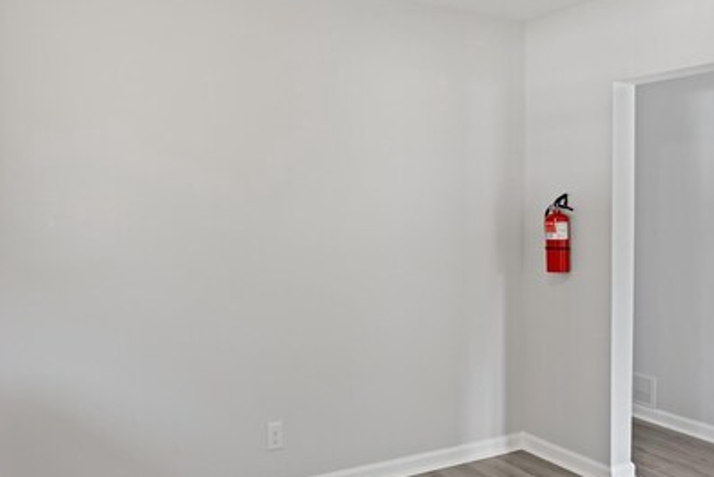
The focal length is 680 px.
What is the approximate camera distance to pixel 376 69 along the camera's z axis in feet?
11.7

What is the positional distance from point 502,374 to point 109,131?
2.62 metres

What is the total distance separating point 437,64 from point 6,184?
7.60 feet

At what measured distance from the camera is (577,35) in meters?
3.77

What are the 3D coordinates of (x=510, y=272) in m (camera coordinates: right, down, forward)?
(0.90, 0.20, 4.11)

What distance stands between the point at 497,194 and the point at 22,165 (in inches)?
102

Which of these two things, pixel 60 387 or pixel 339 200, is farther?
pixel 339 200

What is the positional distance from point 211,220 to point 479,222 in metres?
1.63

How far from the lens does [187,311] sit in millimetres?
3047

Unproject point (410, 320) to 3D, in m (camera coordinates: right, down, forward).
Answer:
(0.28, 0.44, 3.74)

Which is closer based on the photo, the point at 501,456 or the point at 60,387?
the point at 60,387

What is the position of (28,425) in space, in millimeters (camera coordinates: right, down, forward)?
(-1340, 759, 2692)

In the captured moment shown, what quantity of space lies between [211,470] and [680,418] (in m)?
3.08

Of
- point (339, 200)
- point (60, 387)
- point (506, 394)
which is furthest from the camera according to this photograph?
point (506, 394)

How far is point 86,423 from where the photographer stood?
2824 mm

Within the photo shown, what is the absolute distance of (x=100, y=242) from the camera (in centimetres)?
283

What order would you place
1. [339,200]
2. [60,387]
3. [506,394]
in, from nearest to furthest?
[60,387] → [339,200] → [506,394]

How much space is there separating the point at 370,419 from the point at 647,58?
7.51ft

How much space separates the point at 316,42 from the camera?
132 inches

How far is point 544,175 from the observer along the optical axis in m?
4.00

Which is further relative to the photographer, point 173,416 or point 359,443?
point 359,443

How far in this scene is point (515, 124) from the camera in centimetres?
409

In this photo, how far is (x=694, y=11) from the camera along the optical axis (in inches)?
126
